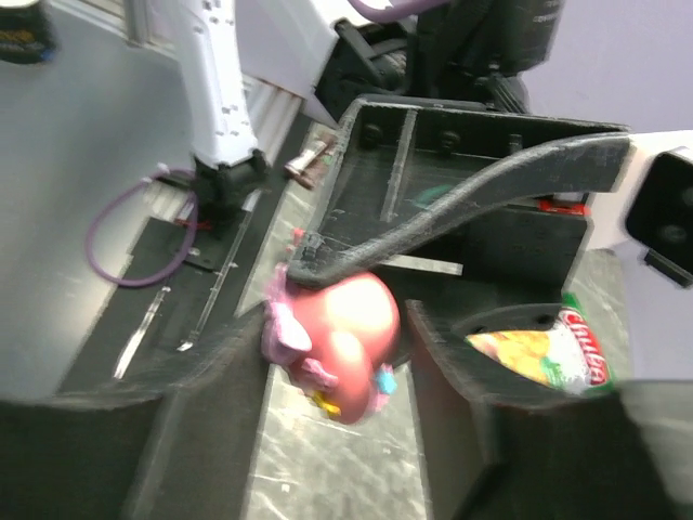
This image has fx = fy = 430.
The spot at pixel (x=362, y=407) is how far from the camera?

~12.5 cm

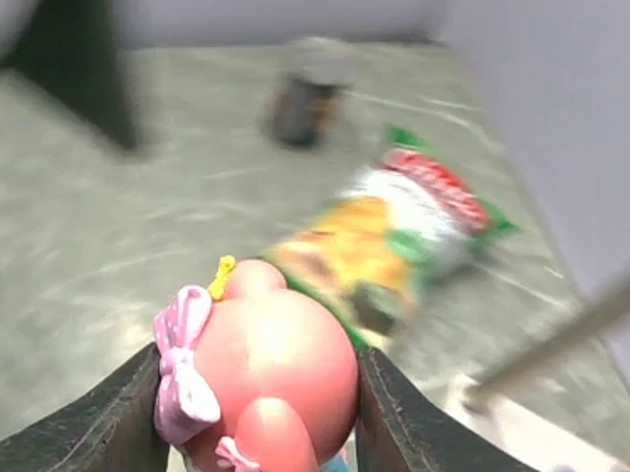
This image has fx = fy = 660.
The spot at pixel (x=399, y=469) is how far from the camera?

~8.3 cm

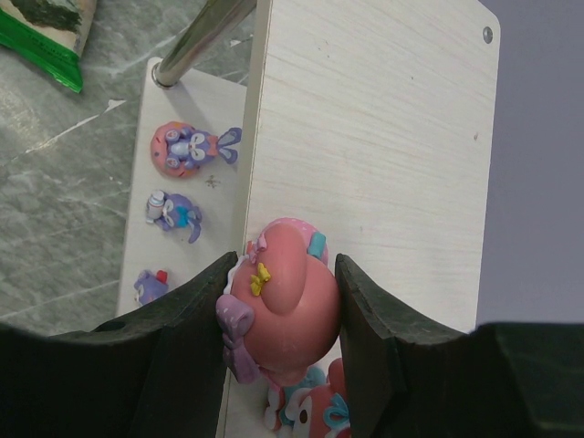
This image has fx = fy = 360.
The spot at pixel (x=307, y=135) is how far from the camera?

~17.5 cm

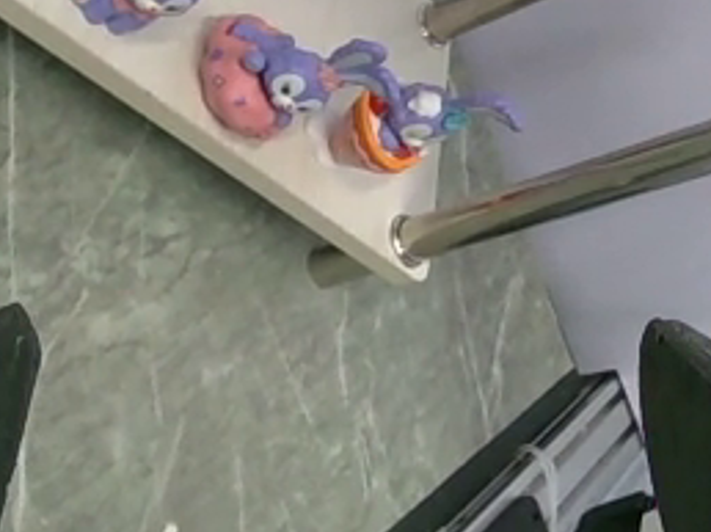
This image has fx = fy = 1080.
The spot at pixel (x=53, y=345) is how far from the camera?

~48.8 cm

